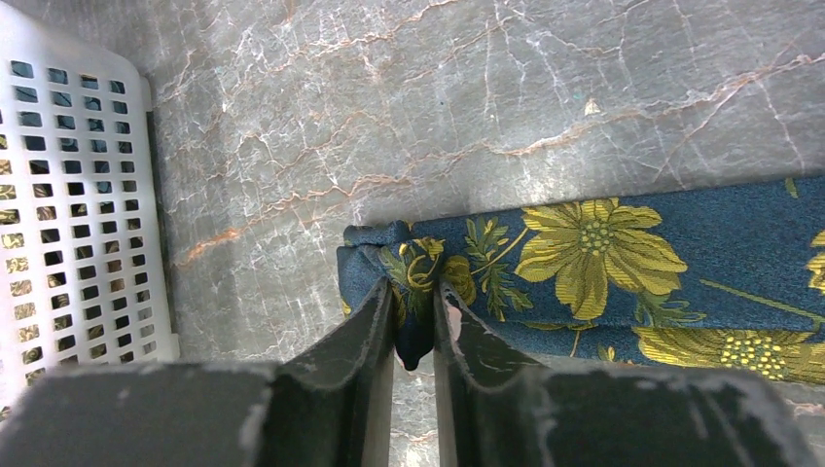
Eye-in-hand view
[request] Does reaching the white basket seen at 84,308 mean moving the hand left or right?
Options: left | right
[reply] left
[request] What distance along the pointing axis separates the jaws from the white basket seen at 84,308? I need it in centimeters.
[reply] 2.3cm
